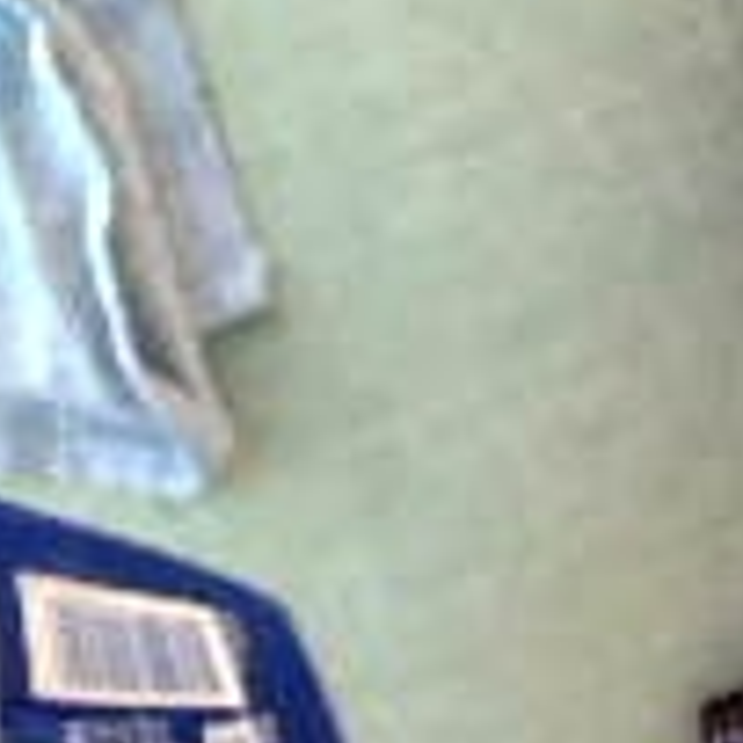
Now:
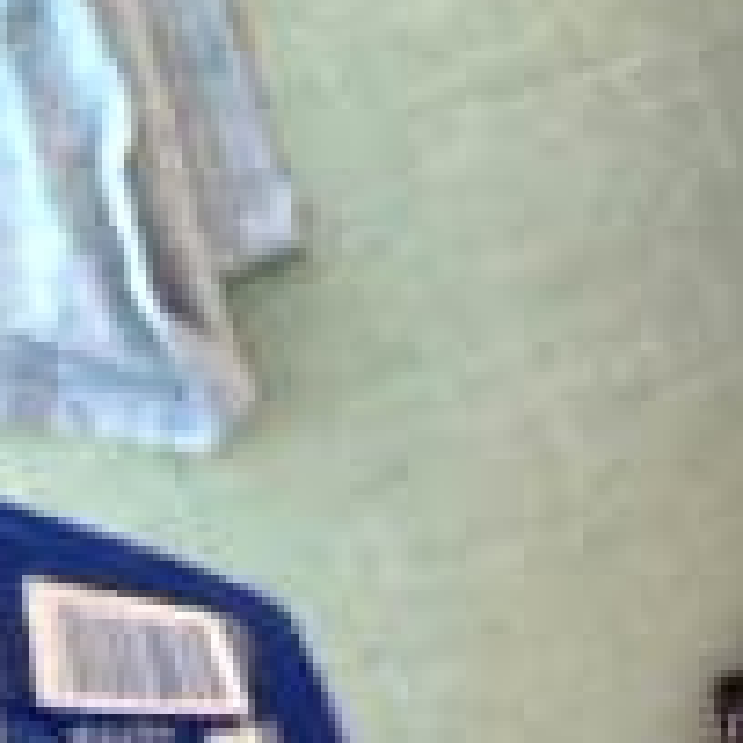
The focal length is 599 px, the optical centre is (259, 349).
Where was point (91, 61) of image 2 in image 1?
[73, 141]
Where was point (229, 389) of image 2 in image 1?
[211, 441]
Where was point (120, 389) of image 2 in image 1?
[111, 441]
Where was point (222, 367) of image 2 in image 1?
[204, 421]
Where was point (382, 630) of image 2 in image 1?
[368, 661]
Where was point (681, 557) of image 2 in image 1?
[657, 583]
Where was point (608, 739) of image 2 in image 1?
out of view
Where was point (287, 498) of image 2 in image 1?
[272, 540]
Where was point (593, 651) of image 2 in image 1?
[576, 677]
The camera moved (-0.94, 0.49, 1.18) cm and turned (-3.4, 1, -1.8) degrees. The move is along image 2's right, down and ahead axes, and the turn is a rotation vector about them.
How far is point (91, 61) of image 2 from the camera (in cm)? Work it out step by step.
Match in image 1: (73, 141)
Lens distortion: too large to triangulate
Depth by eye ≈ 14.3 cm
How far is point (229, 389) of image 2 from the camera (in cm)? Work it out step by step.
Match in image 1: (211, 441)
Lens distortion: small
Corrected for the turn = (211, 441) rotated by (3.4, -1, 1.8) degrees = (199, 403)
Parallax in x = 199 − 229 = -30 px
Pixels from centre = 199 − 259 = -60 px
Depth = (focal length × move right − pixels from centre × move ahead) / parallax = (599 × (-0.94) − (-60) × 1.18) / (-30) = (-563.06 − (-70.8)) / (-30) = -492.26 / (-30) = 16.4 cm
